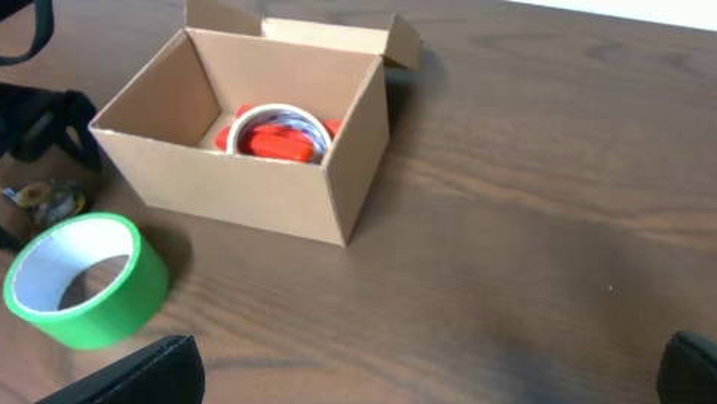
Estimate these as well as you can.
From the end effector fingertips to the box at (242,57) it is 41.0 centimetres.
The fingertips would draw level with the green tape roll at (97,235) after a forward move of 25.3 centimetres.
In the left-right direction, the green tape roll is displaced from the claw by 26.1 centimetres left.
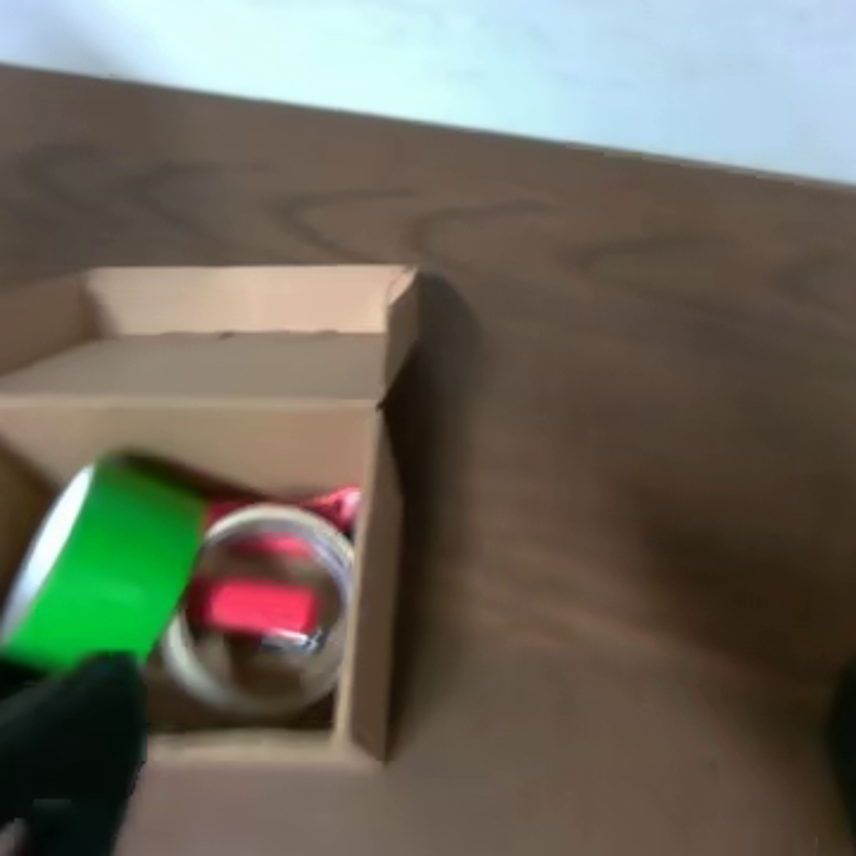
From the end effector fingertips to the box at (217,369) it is 31.4 centimetres.
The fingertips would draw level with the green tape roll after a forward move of 19.5 centimetres.
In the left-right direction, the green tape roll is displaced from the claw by 15.5 centimetres left.
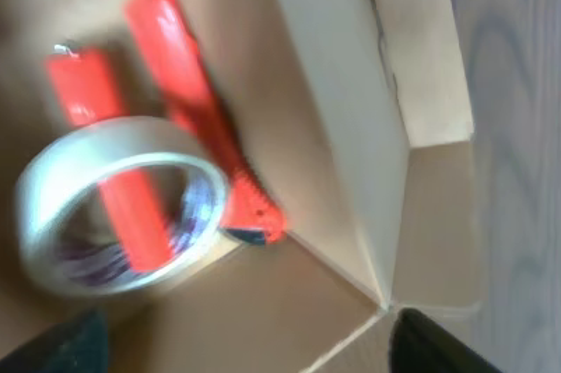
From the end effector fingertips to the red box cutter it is 15.3 centimetres.
